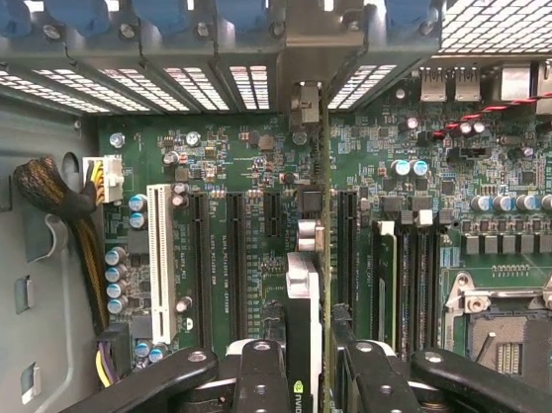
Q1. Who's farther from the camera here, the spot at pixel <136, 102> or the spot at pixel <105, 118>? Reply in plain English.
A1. Comparing the spot at pixel <136, 102> with the spot at pixel <105, 118>, the object at greater depth is the spot at pixel <105, 118>.

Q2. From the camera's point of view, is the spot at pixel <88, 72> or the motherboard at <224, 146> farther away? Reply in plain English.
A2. Comparing the spot at pixel <88, 72> and the motherboard at <224, 146>, the more distant object is the motherboard at <224, 146>.

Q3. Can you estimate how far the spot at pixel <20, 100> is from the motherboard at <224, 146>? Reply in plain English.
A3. The Euclidean distance from the motherboard at <224, 146> to the spot at pixel <20, 100> measures 9.5 centimetres.

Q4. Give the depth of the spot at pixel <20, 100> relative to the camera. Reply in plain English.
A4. From the viewpoint of this photo, the spot at pixel <20, 100> is 15.9 centimetres away.

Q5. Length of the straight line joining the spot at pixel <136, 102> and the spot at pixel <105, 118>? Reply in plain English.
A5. Measured point to point, the spot at pixel <136, 102> and the spot at pixel <105, 118> are 4.9 centimetres apart.

